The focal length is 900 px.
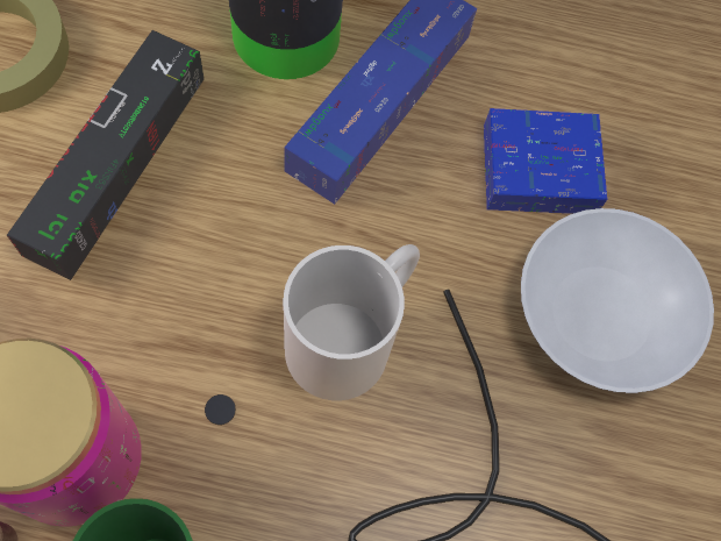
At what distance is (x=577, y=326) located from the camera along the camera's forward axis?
0.653 m

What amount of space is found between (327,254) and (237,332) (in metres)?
0.117

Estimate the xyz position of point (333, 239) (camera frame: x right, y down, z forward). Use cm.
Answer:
(-2.0, -2.3, 67.0)

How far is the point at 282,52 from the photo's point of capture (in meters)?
0.687

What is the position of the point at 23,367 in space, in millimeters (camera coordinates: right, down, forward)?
(-180, 52, 480)

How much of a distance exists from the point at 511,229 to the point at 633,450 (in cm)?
18.4

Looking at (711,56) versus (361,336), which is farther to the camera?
(711,56)

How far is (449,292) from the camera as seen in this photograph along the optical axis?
0.655 metres

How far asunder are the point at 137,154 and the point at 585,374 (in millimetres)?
357

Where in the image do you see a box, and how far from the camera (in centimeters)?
(108,156), 63.9 centimeters

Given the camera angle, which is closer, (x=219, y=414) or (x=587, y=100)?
(x=219, y=414)

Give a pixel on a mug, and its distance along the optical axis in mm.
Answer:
(343, 318), 643 mm

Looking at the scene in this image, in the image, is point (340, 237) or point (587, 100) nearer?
point (340, 237)

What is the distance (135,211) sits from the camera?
667mm

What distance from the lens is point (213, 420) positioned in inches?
24.04

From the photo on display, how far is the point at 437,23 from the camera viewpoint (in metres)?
0.703

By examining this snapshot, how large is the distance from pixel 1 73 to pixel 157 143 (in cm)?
12.7

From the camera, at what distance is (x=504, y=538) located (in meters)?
0.597

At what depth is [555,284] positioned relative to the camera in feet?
2.170

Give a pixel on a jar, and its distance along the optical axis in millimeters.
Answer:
(57, 434), 467 millimeters
